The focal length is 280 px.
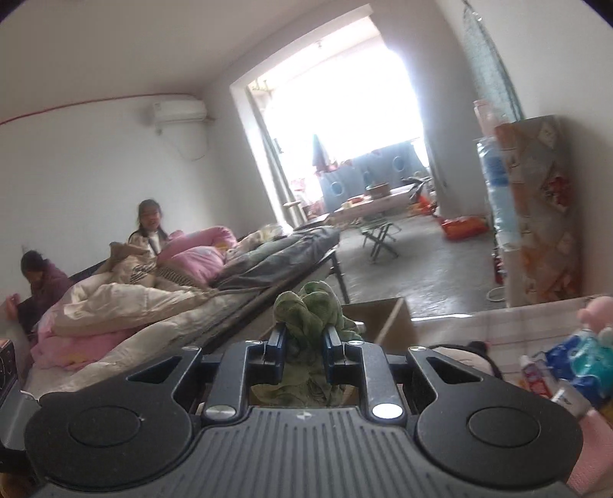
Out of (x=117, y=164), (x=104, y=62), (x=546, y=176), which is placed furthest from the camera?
(x=117, y=164)

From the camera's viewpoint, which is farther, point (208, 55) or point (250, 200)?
point (250, 200)

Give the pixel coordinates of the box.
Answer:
(387, 318)

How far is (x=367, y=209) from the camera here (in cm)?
257.6

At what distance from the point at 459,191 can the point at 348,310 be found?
215.6cm

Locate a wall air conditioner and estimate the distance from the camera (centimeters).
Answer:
(177,111), 279.1 centimeters

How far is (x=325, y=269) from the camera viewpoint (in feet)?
5.259

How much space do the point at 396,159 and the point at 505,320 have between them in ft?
11.543

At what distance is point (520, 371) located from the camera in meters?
0.319

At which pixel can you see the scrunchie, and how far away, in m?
[308, 310], 0.125 m

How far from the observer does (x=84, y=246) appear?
2.041 metres

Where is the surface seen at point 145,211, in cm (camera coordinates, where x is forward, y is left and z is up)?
(165.7, 105.9, 31.8)

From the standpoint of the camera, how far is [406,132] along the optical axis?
3261mm

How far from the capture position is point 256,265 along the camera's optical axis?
114.2cm

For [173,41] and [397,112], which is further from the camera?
[397,112]

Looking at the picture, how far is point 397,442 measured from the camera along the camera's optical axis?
0.046 m

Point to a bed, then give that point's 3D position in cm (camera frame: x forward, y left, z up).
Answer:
(153,307), at (85.5, 51.2, -15.7)

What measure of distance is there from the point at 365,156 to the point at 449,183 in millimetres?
1749

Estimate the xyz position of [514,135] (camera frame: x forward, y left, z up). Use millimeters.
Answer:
(511, -504, 303)

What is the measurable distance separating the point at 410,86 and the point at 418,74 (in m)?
0.143

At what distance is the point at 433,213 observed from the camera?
2876 mm
